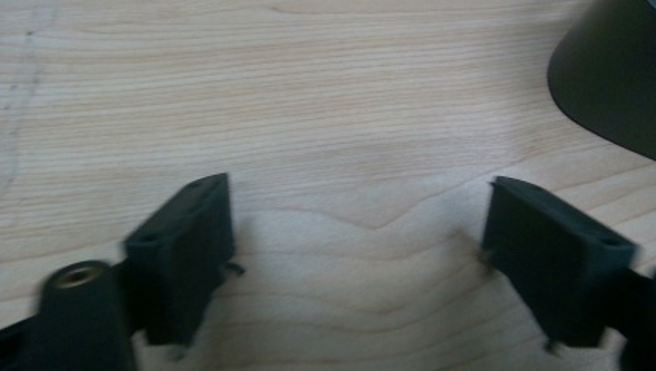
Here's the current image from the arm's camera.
From the camera's viewpoint, is the surface at (x=339, y=107) closer in than the surface at (x=386, y=282)? (yes/no) Answer: No
Let me know the depth of the surface at (x=372, y=314). Spell it out. Answer: Nine centimetres
How far is the dark rack at pixel (x=611, y=79) from where the picture was taken? Spell it out. Answer: Eleven centimetres
How far from the camera would you say the surface at (x=212, y=334) is? Spell it out. Answer: Nine centimetres
